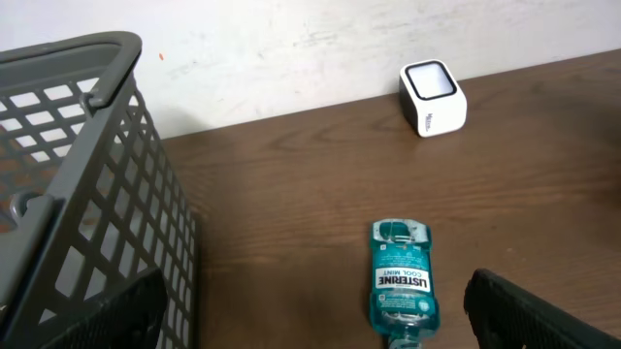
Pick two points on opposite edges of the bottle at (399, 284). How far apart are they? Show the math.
Real size: about 6.3 cm
Edges: (373, 284), (432, 284)
Apparent size = 432 - 373 = 59 px
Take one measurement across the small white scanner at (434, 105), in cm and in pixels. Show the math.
Real size: about 13.6 cm
Edges: (423, 61), (441, 133)
Apparent size = sqrt((441 - 423)^2 + (133 - 61)^2) = 74 px
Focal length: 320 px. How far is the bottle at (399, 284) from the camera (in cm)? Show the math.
Depth = focal length * real size / apparent size = 320 * 6.3 / 59 = 34.2 cm
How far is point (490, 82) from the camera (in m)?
0.651
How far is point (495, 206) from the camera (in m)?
0.435
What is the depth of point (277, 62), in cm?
60.0
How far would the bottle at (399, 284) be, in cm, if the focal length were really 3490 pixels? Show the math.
Depth = focal length * real size / apparent size = 3490 * 6.3 / 59 = 372.7 cm
